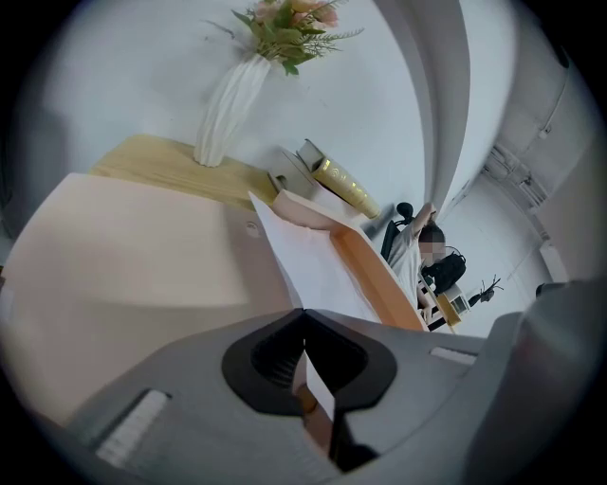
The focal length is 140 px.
Check if the point at x=292, y=180 is closer to camera than the point at x=397, y=262.
Yes.

If I'm looking through this camera, how far away is the point at x=184, y=304? Answer in a sentence.
From where the picture was taken, the point at x=184, y=304 is about 0.09 meters away.

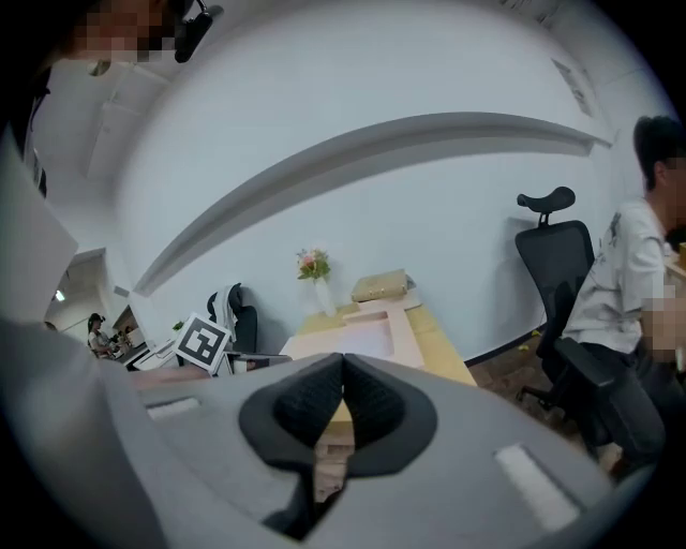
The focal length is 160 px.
Check if the point at x=418, y=161 is closer to camera than the point at x=457, y=368.
No.

If I'm looking through this camera, how far away is the point at x=477, y=371? Answer in a sentence.
From where the picture was taken, the point at x=477, y=371 is about 0.87 meters away.

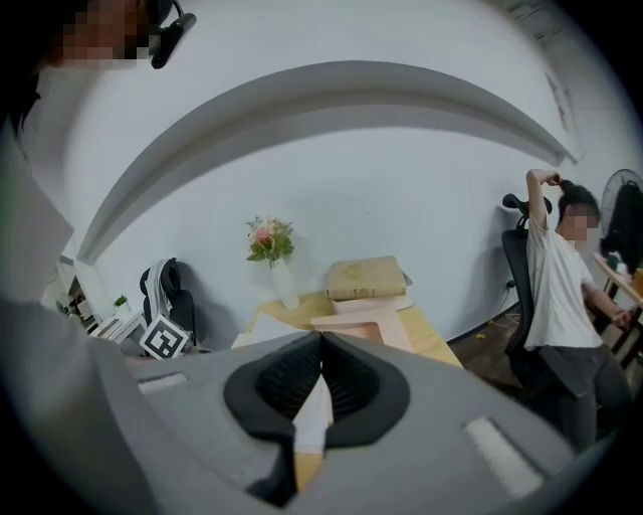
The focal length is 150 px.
Check if the point at x=198, y=322 is closer to camera than the point at x=219, y=205.
No.

If I'm looking through this camera, how far away is the point at x=428, y=237? Answer in a sentence.
From where the picture was taken, the point at x=428, y=237 is about 0.56 meters away.

